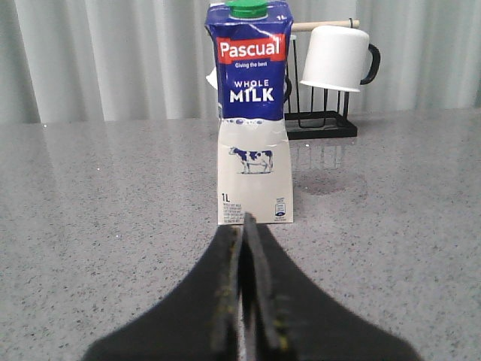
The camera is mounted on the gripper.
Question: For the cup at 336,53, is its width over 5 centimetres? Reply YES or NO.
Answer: YES.

